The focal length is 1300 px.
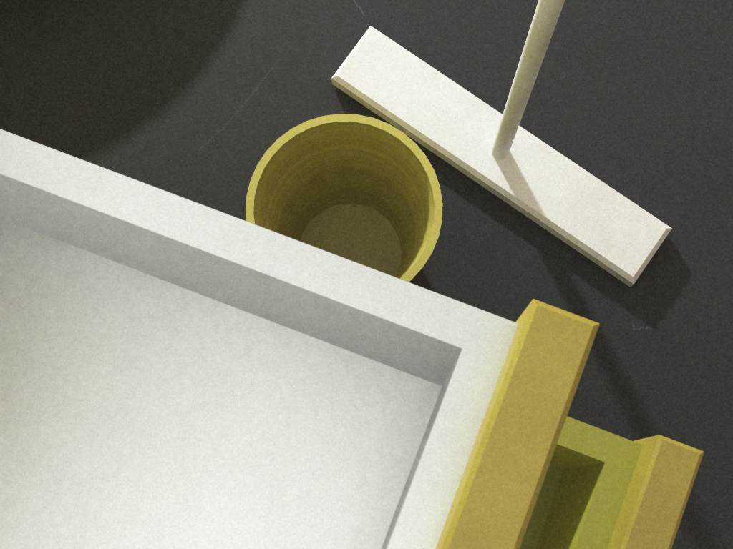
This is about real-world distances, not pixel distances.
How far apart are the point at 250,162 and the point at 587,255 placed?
0.15 m

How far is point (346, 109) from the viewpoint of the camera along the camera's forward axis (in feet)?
1.92

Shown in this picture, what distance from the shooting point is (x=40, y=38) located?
0.59 m

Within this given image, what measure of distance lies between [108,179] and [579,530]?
0.563ft

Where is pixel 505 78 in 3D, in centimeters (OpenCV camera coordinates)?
(6.3, -8.8, 58.6)

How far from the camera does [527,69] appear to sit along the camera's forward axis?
17.72 inches

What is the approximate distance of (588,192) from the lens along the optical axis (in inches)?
22.23

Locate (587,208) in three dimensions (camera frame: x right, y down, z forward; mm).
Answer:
(95, -29, 563)

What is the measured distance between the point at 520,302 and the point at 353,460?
0.874 ft

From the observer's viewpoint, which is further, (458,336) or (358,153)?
(358,153)

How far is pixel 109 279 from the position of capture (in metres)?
0.32

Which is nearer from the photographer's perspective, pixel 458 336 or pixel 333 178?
pixel 458 336

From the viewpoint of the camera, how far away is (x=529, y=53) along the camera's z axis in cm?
43.5

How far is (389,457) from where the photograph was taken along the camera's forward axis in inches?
12.36

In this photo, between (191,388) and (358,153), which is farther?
(358,153)

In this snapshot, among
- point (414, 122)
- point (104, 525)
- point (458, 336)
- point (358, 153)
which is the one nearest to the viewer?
point (458, 336)

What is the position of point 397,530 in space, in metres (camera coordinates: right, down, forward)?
(0.006, 0.046, 0.233)

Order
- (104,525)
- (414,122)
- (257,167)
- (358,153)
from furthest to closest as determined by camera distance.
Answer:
(414,122)
(358,153)
(257,167)
(104,525)

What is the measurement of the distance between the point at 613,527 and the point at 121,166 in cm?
31.5

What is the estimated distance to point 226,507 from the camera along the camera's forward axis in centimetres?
31.2

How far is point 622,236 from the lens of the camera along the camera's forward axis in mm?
561

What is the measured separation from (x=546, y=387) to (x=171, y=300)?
13.0 cm

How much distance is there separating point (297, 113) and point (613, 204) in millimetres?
145
